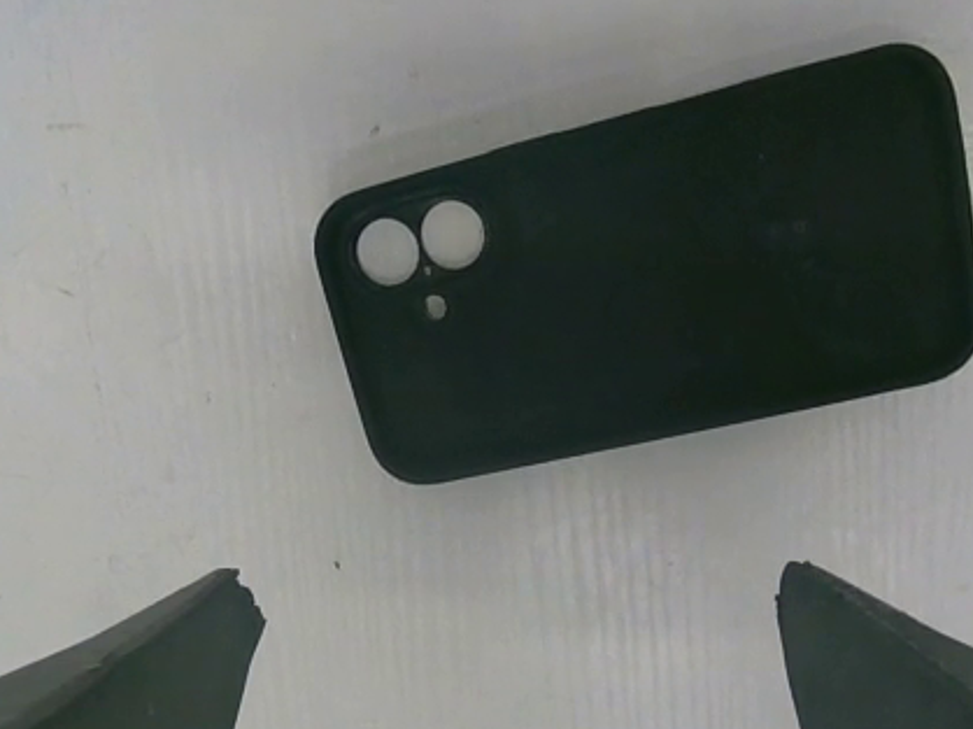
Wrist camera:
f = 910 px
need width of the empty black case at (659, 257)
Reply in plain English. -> The span of the empty black case at (659, 257) from edge to edge is 7.7 cm.
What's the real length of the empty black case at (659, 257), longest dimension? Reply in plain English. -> From one end to the other, the empty black case at (659, 257) is roughly 15.3 cm.
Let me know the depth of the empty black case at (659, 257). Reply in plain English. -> Along the camera's viewing axis, the empty black case at (659, 257) is 21.7 cm out.
